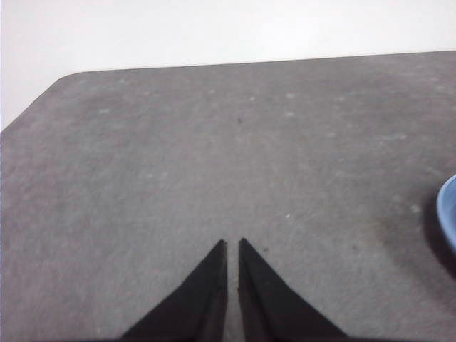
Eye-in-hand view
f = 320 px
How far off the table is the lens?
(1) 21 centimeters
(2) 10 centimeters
(1) 21 centimeters
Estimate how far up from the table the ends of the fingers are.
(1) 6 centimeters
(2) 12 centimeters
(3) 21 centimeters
(2) 12 centimeters
